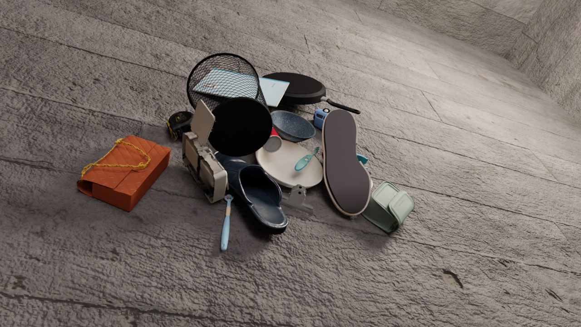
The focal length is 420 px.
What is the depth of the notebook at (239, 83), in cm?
126.0
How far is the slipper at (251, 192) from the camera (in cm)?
91.3
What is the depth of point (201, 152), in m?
0.83
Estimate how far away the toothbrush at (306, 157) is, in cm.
106.7
